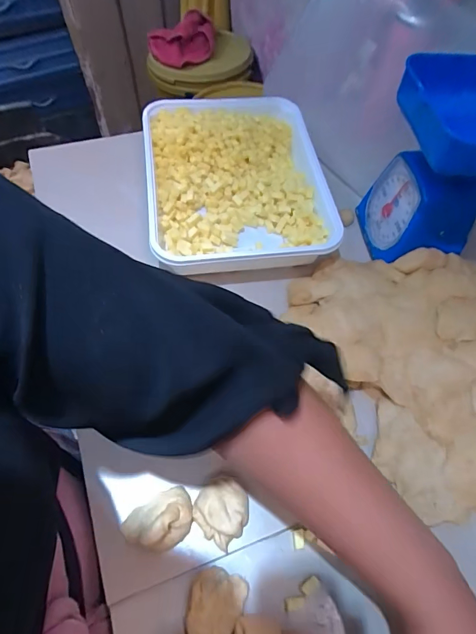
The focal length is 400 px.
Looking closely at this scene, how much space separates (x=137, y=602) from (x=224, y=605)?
7.4 cm

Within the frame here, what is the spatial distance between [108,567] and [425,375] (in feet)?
1.149

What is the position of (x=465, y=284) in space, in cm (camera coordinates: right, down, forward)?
(25.7, -3.6, 44.9)

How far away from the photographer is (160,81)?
1110 mm

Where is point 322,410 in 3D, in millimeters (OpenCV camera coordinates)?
(60, 66, 283)

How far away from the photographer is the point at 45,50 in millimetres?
1922

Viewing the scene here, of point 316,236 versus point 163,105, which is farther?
point 163,105

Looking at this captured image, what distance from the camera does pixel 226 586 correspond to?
320 millimetres

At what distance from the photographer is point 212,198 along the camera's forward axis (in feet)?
1.834

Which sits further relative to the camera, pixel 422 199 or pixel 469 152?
pixel 422 199

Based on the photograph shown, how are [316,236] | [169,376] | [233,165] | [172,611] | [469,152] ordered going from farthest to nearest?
[233,165], [316,236], [469,152], [172,611], [169,376]

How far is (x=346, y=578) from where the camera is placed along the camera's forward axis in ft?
1.129

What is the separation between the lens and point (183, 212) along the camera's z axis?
53.6cm

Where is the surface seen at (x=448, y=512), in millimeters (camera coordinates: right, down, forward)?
(194, 180, 365)

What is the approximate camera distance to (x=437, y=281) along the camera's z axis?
0.454 m

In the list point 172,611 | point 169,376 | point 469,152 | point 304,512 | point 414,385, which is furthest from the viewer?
point 414,385

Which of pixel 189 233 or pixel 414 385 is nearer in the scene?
pixel 414 385

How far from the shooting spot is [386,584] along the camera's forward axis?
257 mm

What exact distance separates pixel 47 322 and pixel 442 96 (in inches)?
18.43

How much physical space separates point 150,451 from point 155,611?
15.6cm

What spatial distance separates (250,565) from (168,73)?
1.155 meters

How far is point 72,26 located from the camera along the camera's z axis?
60.47 inches

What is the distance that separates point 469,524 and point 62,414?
368 millimetres
